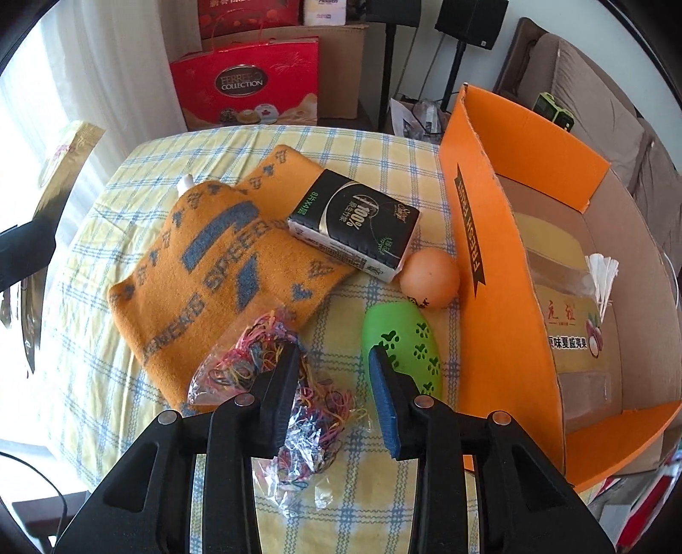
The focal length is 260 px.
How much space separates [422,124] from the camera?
1.597 feet

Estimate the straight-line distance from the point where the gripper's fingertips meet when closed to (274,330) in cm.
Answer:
3.4

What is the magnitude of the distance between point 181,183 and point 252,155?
3.20 inches

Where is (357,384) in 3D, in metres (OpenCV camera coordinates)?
(0.013, 0.057, 0.141)

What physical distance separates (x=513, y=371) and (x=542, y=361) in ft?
0.067

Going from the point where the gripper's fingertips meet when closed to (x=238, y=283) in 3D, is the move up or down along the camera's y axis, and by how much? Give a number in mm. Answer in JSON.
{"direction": "up", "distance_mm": 37}

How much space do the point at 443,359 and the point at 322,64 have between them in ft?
1.997

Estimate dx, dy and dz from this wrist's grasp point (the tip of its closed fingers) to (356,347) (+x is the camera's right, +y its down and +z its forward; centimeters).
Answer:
(1.2, 0.1, 2.2)

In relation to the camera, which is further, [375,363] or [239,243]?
[239,243]

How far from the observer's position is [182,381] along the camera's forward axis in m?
0.121

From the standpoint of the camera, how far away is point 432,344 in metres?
0.130

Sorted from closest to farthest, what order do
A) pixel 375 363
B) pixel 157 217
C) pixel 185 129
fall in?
pixel 375 363 → pixel 157 217 → pixel 185 129

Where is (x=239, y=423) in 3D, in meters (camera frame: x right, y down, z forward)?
(-0.028, 0.041, 0.066)

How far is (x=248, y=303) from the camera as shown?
14.4 cm

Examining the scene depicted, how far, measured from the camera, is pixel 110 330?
0.143 meters

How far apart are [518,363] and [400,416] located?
0.171 feet

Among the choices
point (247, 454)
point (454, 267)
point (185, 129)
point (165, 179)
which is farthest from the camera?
point (185, 129)

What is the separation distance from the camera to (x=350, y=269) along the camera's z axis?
160 mm

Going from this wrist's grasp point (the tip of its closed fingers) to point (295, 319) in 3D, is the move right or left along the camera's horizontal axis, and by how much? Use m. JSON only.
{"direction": "left", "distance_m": 0.023}

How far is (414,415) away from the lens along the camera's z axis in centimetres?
7.3

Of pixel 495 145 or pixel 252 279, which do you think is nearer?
pixel 252 279

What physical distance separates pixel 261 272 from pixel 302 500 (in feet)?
0.436

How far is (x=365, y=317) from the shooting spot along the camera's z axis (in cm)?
14.7

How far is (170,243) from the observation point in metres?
0.149

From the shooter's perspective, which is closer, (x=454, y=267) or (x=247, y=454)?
(x=247, y=454)

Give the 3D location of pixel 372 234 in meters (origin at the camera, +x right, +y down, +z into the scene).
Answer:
(0.022, -0.028, 0.148)

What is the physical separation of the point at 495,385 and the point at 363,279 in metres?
0.104
